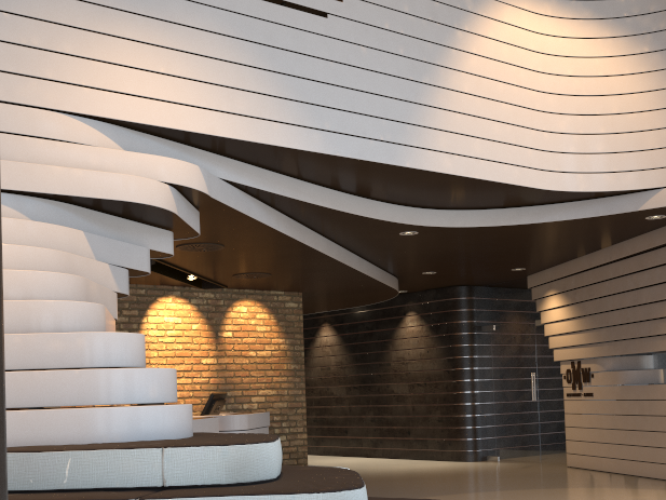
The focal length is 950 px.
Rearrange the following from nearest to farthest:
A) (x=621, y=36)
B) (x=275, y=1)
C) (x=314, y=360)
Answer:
(x=275, y=1) < (x=621, y=36) < (x=314, y=360)

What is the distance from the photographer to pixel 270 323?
12809mm

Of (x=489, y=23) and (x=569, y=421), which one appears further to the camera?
(x=569, y=421)

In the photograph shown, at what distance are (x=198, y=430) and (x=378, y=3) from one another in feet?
13.0

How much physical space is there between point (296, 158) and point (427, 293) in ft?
26.7

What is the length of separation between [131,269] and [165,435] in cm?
226

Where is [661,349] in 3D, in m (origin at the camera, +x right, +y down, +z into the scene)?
(3.63, 1.11, 10.60)

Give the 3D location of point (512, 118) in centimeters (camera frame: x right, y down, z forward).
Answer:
(158, -115, 863)

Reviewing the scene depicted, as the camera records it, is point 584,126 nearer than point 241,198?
No

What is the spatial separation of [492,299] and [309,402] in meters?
4.41

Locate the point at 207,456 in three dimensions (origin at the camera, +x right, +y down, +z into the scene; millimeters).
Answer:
(-509, 836, 3794)

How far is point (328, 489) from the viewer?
3.59m

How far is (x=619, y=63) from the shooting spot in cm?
916

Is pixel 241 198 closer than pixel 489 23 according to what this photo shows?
Yes

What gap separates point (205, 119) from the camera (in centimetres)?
656

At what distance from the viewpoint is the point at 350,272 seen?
37.0ft

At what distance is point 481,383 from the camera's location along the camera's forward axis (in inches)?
574

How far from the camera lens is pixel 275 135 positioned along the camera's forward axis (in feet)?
22.7

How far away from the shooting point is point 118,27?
20.5 ft

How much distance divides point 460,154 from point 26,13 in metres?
3.77

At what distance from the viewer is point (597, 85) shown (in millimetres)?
9138

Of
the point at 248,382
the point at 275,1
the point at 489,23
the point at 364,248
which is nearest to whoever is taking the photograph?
the point at 275,1

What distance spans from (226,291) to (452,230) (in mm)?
3824
